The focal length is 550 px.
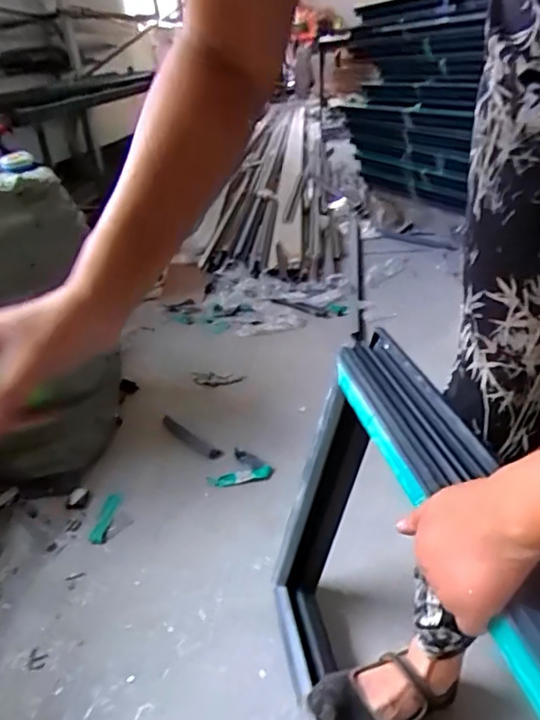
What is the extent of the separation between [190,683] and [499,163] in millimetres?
806

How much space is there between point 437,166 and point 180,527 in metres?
1.362

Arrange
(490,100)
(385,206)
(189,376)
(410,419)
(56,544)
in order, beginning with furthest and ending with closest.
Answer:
(385,206) > (189,376) > (56,544) > (410,419) > (490,100)

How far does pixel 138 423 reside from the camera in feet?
4.658

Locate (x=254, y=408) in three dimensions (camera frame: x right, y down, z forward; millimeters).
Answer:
(-40, 127, 1425)

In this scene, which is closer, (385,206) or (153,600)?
(153,600)

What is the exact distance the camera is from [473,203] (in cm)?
48.9

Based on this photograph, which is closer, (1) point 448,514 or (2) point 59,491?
(1) point 448,514

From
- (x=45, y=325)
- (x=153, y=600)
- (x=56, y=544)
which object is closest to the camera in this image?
(x=45, y=325)

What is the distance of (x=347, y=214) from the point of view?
2711 millimetres

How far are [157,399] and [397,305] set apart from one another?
887 millimetres

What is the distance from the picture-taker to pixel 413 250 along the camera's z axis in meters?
2.279

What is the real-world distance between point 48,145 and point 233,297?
4.480 ft

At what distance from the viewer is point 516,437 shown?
0.498 m

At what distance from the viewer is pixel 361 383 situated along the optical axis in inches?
25.02

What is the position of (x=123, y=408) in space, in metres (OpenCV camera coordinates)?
(-0.390, 0.128, 1.455)

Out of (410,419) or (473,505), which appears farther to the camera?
(410,419)

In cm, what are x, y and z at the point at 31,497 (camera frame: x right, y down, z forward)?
(-53.1, 30.6, 121.8)

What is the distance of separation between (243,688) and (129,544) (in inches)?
14.74

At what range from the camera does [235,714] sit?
30.49 inches

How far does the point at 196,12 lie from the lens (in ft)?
1.273

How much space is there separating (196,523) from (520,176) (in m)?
0.893

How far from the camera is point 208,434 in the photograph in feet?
4.416
